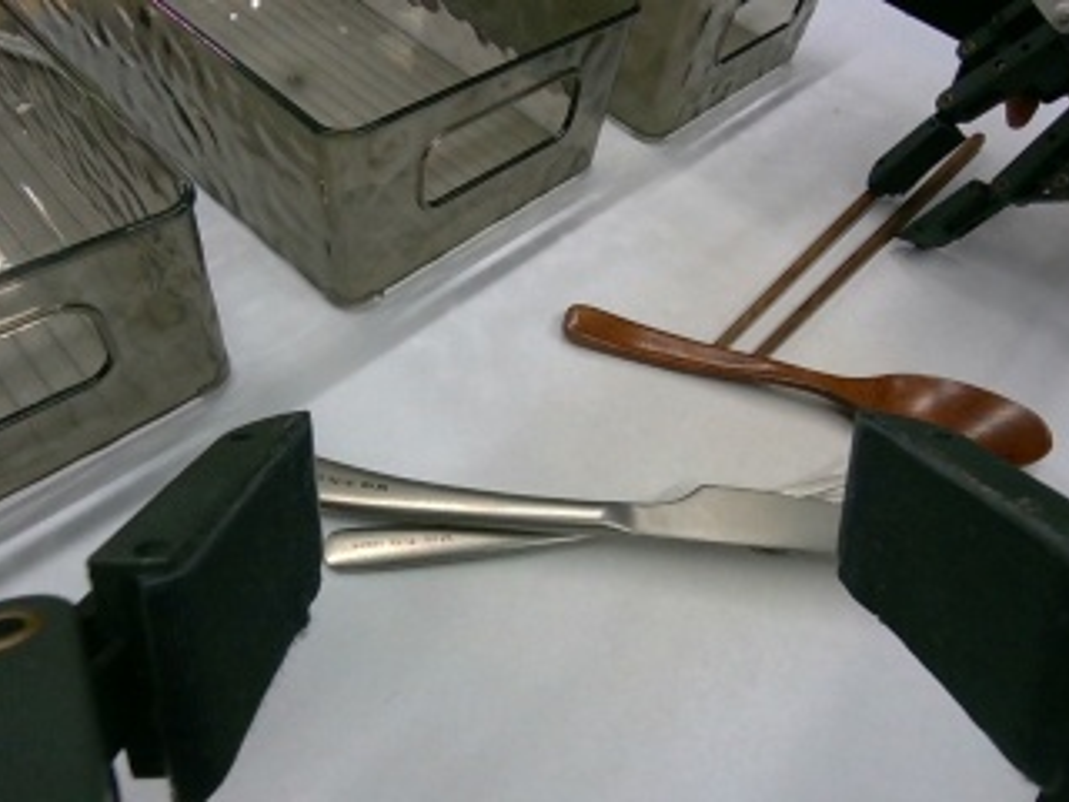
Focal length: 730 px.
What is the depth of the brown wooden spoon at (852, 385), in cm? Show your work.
Actual size ≈ 18.0 cm
Opposite edges: (574, 311), (1051, 439)
Size in pixels = √((1051 − 574)² + (439 − 311)²) = 494 px
Distance = focal length × actual size ÷ size in pixels = 730 × 18.0 ÷ 494 = 26.6 cm
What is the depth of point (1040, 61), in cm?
29.2
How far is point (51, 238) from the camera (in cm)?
26.4
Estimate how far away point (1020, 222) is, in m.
0.373
